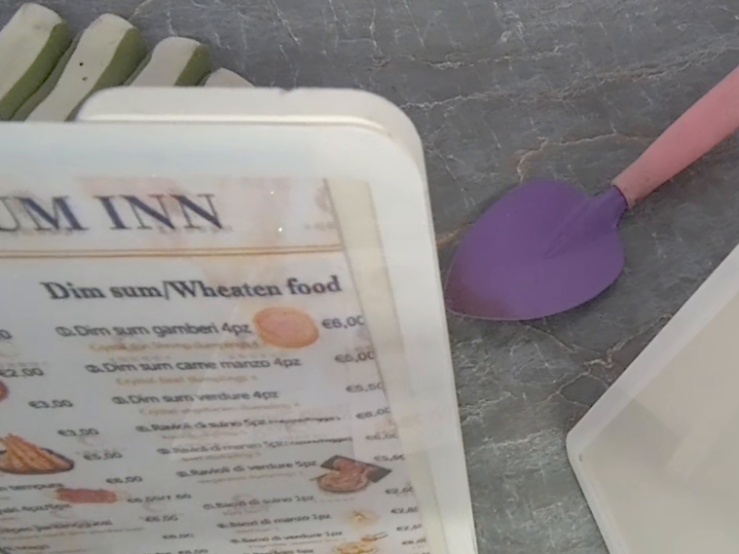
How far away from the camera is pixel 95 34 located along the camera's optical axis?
1.463ft

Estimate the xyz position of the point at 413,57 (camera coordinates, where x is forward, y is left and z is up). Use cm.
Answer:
(42.3, -3.1, 12.3)

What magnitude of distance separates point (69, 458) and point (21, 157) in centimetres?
10.0

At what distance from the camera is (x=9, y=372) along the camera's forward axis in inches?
7.29

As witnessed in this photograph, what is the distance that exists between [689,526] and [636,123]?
0.24 metres

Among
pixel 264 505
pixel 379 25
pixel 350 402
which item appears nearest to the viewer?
pixel 350 402

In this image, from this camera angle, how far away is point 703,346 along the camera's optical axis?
19.1 cm

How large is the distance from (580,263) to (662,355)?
126mm

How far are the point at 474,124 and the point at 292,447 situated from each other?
24.7cm

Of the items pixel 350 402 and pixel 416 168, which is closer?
pixel 416 168

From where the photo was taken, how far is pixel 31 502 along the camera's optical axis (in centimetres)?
23.1

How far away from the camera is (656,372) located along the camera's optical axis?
0.714 ft

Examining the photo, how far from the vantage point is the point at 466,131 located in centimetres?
39.3

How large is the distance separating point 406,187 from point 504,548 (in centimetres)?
20.8

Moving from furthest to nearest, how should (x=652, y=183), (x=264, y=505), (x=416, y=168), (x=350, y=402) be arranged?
(x=652, y=183)
(x=264, y=505)
(x=350, y=402)
(x=416, y=168)

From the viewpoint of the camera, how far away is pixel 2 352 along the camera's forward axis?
7.07 inches

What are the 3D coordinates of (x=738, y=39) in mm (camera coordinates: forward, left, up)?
(394, -236, 147)

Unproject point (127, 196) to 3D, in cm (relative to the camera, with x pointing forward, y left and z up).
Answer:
(14.2, 4.1, 1.3)

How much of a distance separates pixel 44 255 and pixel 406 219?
0.07 meters

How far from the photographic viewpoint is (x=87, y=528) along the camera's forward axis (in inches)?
9.57

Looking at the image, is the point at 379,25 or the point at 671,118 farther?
the point at 379,25

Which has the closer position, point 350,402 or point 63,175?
point 63,175

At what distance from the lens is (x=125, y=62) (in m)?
0.44
